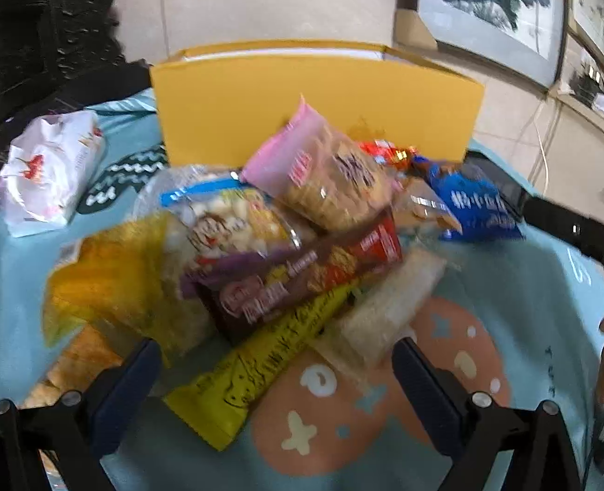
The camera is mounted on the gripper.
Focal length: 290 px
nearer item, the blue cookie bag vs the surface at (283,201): The surface at (283,201).
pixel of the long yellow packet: (266,362)
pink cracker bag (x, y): (322,171)
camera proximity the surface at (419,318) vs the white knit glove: Not found.
